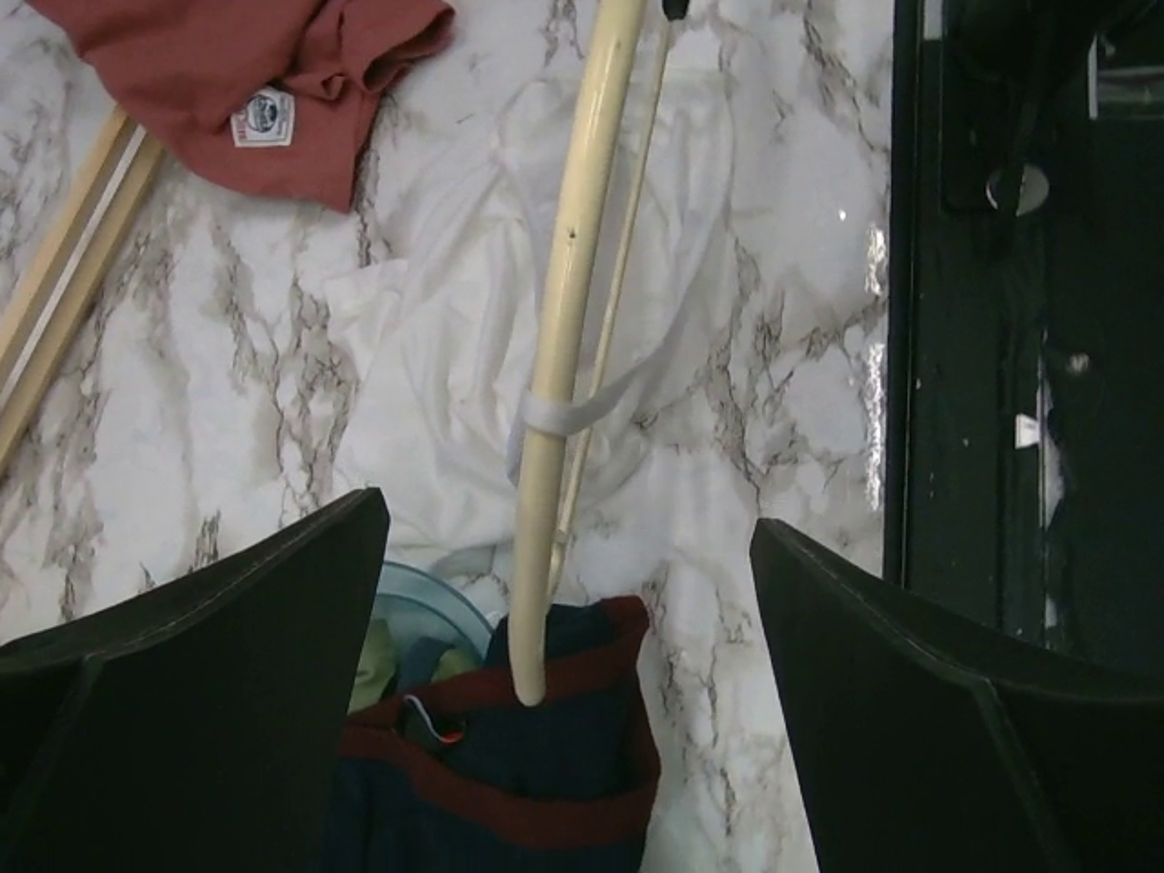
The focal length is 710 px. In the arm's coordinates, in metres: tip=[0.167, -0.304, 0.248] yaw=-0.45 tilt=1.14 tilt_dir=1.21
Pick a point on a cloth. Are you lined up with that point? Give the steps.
Cloth: pixel (188, 64)
Where the gripper would land, going straight down: (666, 593)
Error right in the image ≈ -0.277 m
Error up in the image ≈ 0.317 m
Image right, in the arm's axes = (cos(yaw), sin(yaw)) = (cos(-0.45), sin(-0.45)) = (0.900, -0.435)
Image up, in the arm's axes = (-sin(yaw), cos(yaw)) = (0.435, 0.900)
Move = error right × image right + error up × image up = -0.277 × (0.900, -0.435) + 0.317 × (0.435, 0.900) = (-0.111, 0.406) m
Target = tip + move = (0.167, -0.304) + (-0.111, 0.406) = (0.056, 0.102) m
Distance to move = √((-0.111)² + 0.406²) = 0.421 m
Lined up (within 0.02 m)? 0.421 ≥ 0.02, so no
